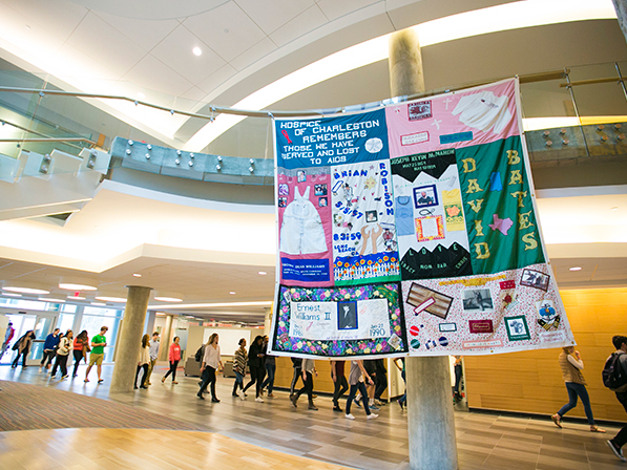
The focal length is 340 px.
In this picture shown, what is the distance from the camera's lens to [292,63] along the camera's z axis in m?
7.95

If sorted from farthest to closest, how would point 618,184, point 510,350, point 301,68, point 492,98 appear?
point 301,68 > point 618,184 > point 492,98 > point 510,350

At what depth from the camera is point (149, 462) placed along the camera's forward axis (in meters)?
4.12

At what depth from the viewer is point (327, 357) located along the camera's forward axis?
10.8 ft

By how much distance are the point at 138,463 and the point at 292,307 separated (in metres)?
2.84

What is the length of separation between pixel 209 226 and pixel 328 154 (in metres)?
5.20

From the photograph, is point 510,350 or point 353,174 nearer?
point 510,350

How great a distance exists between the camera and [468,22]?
6.97m

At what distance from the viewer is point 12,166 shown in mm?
5327

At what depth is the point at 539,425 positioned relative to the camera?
7595 millimetres

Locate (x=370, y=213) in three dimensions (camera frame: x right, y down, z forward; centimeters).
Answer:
(60, -23, 359)

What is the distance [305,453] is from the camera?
15.4 ft

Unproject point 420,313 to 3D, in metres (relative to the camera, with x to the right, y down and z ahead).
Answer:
(1.02, 0.75, 3.21)

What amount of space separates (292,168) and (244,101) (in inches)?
260

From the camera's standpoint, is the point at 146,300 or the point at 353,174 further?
the point at 146,300

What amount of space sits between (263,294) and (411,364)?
8.77 metres

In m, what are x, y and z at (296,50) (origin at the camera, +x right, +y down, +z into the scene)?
(-0.38, -4.20, 7.64)

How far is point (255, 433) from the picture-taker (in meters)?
5.62

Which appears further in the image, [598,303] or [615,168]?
[598,303]

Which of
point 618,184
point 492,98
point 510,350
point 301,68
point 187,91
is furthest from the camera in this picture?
point 187,91

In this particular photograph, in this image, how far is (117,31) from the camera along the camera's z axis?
26.9ft

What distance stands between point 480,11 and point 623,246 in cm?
539

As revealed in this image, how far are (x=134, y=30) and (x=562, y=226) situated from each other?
10.8 m
